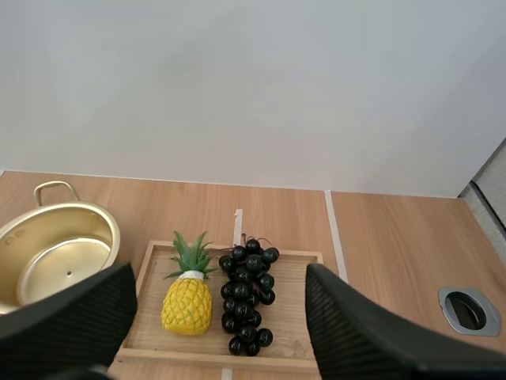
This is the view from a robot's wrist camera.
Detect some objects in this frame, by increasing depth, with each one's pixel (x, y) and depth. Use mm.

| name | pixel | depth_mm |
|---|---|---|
| yellow toy pineapple | [187, 303] | 355 |
| wooden tray | [291, 349] | 382 |
| black grape bunch | [247, 266] | 396 |
| gold metal pot | [47, 250] | 449 |

